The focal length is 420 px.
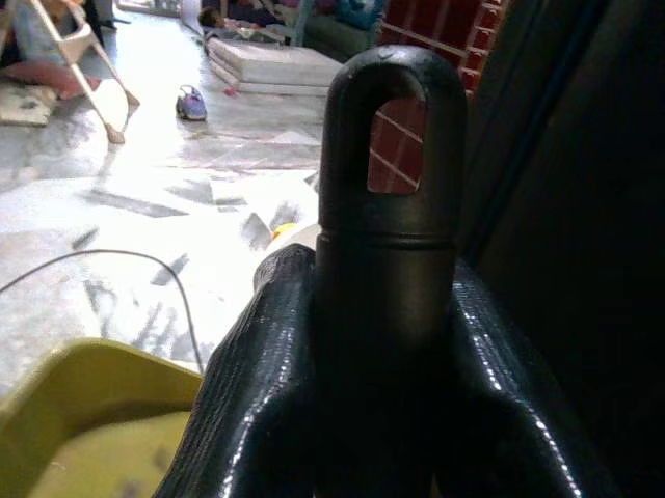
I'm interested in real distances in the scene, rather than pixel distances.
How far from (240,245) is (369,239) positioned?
129.2 cm

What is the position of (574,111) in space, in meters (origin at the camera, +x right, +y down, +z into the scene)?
(0.259, -0.142, 0.452)

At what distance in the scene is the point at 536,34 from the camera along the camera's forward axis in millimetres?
396

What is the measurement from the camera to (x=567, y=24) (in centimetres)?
39.3

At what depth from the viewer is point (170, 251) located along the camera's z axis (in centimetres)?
122.8

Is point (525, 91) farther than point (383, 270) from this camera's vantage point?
Yes

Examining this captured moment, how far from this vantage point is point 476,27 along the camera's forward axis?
16.44 inches

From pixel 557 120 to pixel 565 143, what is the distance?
30mm

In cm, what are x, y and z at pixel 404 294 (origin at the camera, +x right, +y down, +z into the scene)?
(1.1, 0.7, 6.2)

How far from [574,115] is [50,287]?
1.125m

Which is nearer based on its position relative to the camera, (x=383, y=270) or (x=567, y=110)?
(x=383, y=270)

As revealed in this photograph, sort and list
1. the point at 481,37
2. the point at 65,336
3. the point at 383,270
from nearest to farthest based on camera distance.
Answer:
the point at 383,270
the point at 481,37
the point at 65,336

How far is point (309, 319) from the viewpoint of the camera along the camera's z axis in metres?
0.065

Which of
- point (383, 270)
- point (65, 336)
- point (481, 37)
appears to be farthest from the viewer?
point (65, 336)

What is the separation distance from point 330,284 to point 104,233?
1342mm

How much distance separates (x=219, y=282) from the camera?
3.820ft

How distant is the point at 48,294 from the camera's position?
1.003 m

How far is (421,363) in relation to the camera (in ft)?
0.211

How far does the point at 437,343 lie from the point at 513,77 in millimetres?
430

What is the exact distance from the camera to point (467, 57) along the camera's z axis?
1.417ft

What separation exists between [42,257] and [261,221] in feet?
2.078

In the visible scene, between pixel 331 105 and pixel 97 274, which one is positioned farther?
pixel 97 274

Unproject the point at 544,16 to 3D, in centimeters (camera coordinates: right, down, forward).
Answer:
(19.4, -20.8, 38.5)
